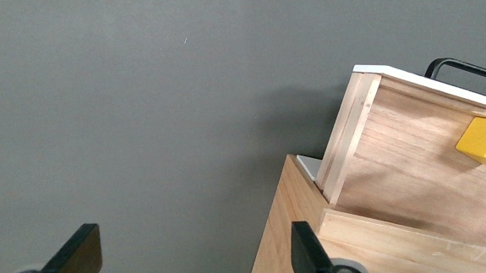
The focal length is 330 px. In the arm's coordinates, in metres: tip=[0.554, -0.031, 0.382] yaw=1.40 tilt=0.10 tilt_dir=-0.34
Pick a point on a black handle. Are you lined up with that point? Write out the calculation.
Black handle: pixel (439, 62)
Spot straight below the gripper: (215, 114)
Offset right in the picture ≈ 0.268 m
Offset up in the picture ≈ 0.082 m
Picture right, in the arm's axes = (cos(yaw), sin(yaw)) = (cos(1.40), sin(1.40)) = (0.170, 0.985)
Picture up, in the arm's axes = (-sin(yaw), cos(yaw)) = (-0.985, 0.170)
Move = offset right · picture right + offset up · picture up = 0.268 · (0.170, 0.985) + 0.082 · (-0.985, 0.170) = (-0.035, 0.278) m
Goal = tip + move = (0.554, -0.031) + (-0.035, 0.278) = (0.519, 0.247) m
Length of the move = √((-0.035)² + 0.278²) = 0.280 m
Lined up (within 0.02 m)? 0.280 ≥ 0.02, so no
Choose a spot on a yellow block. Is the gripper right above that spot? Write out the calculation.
Yellow block: pixel (472, 144)
Spot straight below the gripper: (215, 114)
Offset right in the picture ≈ 0.324 m
Offset up in the picture ≈ -0.021 m
Picture right, in the arm's axes = (cos(yaw), sin(yaw)) = (cos(1.40), sin(1.40)) = (0.170, 0.985)
Picture up, in the arm's axes = (-sin(yaw), cos(yaw)) = (-0.985, 0.170)
Move = offset right · picture right + offset up · picture up = 0.324 · (0.170, 0.985) + (-0.021) · (-0.985, 0.170) = (0.076, 0.316) m
Goal = tip + move = (0.554, -0.031) + (0.076, 0.316) = (0.630, 0.285) m
Length of the move = √(0.076² + 0.316²) = 0.325 m
Lined up (within 0.02 m)? 0.325 ≥ 0.02, so no
